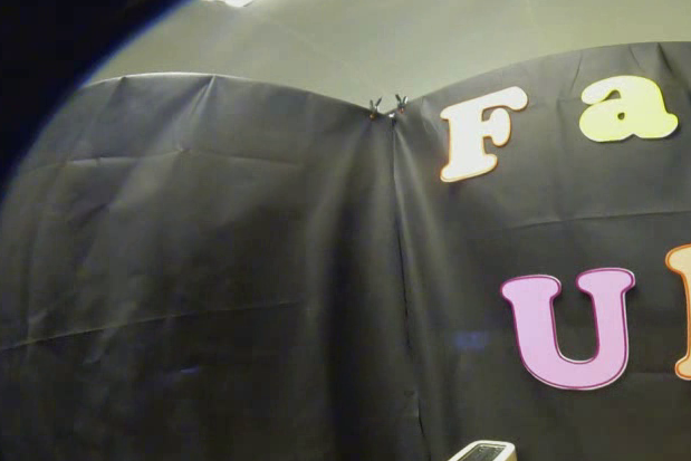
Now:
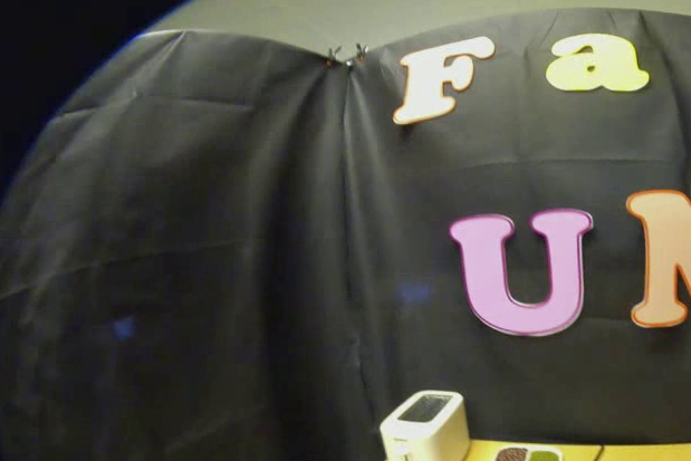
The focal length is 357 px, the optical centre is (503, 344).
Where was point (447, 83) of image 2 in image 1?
[487, 138]
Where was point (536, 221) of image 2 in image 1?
[581, 280]
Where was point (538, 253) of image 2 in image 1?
[584, 311]
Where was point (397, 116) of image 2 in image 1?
[444, 174]
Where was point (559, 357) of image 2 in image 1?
[608, 409]
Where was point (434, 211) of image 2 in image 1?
[485, 270]
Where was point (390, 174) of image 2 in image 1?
[441, 232]
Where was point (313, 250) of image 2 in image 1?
[373, 305]
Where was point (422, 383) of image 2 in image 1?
[478, 434]
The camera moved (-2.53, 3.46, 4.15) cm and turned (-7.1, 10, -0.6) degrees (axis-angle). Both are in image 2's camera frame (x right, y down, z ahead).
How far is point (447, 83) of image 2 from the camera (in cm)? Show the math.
In image 1: (487, 138)
Lens distortion: too large to triangulate
Estimated depth ≈ 62.1 cm
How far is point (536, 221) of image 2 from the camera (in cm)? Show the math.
In image 1: (581, 280)
Lens distortion: too large to triangulate
Estimated depth ≈ 66.9 cm
